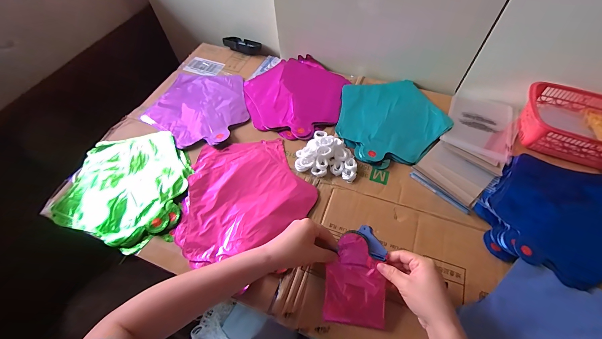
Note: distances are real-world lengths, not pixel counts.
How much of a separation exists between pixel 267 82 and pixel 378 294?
534mm

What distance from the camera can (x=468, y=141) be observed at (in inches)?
21.83

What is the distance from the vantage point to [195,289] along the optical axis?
353 mm

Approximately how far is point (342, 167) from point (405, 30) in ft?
1.226

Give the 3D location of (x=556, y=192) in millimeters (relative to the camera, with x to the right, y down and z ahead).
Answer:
(474, 43, 500)

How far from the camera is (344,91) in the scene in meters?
0.656

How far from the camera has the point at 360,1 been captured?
0.606 m

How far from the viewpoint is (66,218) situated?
50.5 centimetres

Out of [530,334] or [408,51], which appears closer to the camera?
[530,334]

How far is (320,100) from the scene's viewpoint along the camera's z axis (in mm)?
631

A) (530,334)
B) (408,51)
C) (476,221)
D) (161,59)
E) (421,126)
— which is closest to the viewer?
(530,334)

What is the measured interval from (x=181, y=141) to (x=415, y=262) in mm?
504

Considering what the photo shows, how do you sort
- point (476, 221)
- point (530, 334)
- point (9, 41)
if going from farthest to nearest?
point (9, 41), point (476, 221), point (530, 334)

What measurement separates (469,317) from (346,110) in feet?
1.437

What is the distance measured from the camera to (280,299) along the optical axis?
426 millimetres

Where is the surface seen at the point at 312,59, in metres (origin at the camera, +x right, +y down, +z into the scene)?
(0.031, -0.295, 0.724)

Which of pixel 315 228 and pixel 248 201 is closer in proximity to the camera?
pixel 315 228

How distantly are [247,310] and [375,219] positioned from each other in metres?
0.318

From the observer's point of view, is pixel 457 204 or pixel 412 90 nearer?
pixel 457 204

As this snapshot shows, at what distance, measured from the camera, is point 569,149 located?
50.7 centimetres

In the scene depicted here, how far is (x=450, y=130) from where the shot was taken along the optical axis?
0.578 metres

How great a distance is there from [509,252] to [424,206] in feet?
0.455

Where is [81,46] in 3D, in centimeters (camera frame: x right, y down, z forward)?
(-75.9, -42.7, 93.3)
